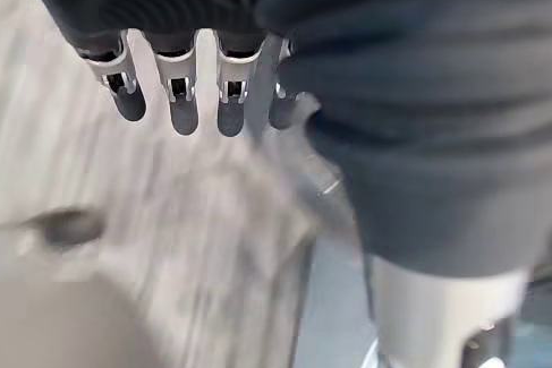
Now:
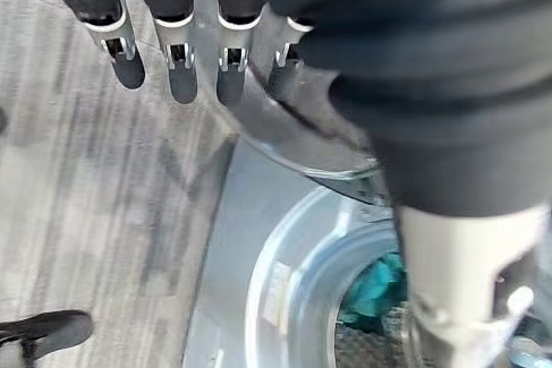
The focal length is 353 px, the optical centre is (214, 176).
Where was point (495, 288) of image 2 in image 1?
on the gripper
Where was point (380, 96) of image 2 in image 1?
on the gripper
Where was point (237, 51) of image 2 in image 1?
on the gripper
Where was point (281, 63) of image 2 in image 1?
on the gripper
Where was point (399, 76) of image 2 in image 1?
on the gripper
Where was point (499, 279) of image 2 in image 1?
on the gripper
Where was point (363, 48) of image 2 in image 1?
on the gripper
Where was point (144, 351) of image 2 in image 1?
out of view
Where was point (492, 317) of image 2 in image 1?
on the gripper
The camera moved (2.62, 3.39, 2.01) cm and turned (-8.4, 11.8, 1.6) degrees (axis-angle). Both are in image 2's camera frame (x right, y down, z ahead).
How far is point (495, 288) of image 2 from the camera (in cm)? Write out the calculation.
In image 1: it moves with the camera, so can't triangulate
Depth by eye ~ 6.5 cm
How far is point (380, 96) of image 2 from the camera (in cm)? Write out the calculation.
In image 1: it moves with the camera, so can't triangulate
Depth by eye ~ 6.0 cm
